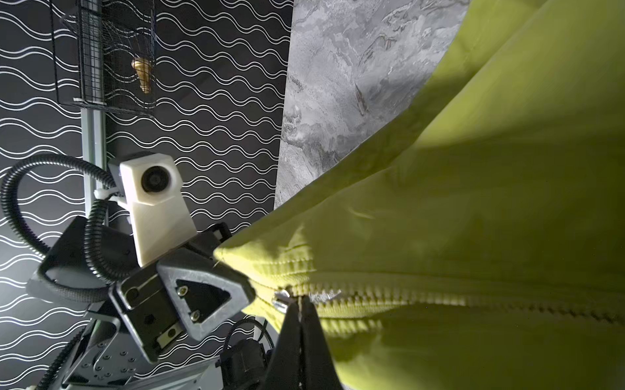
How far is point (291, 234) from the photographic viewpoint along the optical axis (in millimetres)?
129

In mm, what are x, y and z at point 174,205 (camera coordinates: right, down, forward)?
(-117, 8, 181)

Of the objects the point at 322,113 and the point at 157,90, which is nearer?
the point at 322,113

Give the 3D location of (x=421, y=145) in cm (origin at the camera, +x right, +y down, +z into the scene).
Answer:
(7.3, -3.2, 15.3)

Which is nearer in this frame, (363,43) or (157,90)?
(363,43)

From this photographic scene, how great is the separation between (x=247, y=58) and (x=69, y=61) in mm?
349

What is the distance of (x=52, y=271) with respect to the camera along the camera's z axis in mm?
174

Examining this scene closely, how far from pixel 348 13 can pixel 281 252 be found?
37.3cm

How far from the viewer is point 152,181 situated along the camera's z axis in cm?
16.1

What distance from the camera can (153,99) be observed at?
46.9 centimetres

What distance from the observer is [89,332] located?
0.742ft

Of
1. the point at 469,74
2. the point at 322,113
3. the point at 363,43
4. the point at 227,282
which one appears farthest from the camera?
the point at 322,113

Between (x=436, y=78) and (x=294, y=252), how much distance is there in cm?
20.1

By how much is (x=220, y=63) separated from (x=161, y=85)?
0.14 metres

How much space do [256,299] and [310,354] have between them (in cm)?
8.2

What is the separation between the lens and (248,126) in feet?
1.93

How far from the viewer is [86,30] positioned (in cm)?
38.3

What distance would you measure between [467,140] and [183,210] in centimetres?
21.8

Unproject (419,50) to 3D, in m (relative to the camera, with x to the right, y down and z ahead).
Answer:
(0.113, -0.145, 0.239)

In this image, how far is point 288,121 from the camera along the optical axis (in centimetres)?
52.8

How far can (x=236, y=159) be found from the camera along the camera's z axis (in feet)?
1.93

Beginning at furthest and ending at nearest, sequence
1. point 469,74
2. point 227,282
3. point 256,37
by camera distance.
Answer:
point 256,37 → point 469,74 → point 227,282
